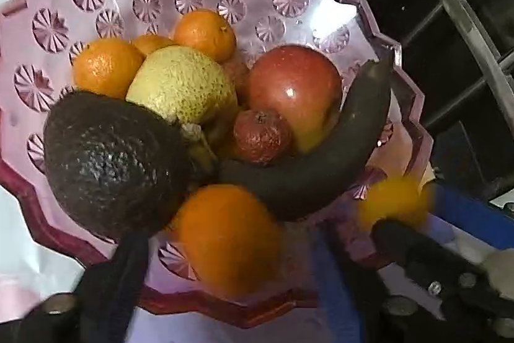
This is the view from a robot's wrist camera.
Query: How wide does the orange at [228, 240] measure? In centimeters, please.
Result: 4.9 cm
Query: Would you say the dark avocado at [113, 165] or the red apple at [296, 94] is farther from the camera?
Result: the red apple
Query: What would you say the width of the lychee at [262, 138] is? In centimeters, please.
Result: 3.1 cm
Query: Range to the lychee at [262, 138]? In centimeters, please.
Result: 19.2 cm
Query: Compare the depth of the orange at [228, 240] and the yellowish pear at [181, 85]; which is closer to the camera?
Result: the orange
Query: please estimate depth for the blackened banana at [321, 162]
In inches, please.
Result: 8.2 in
